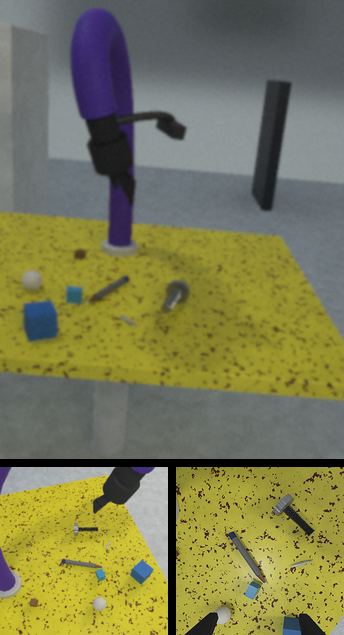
1. closest to cam between the surface at column 227, row 576 and the plug at column 301, row 563? Reply in plain English.
The plug at column 301, row 563 sits closer.
2. camera to the ball at column 223, row 614 distance pls
Reply in plain English.
That's 34.8 cm.
3. In this picture, how far from the camera is the block at column 252, row 590? Reply in plain English.
The block at column 252, row 590 sits about 33.5 cm away.
4. Please compute the straight-line distance between the ball at column 223, row 614 and the marker at column 246, row 556. Reply in plain English.
About 14.6 cm apart.
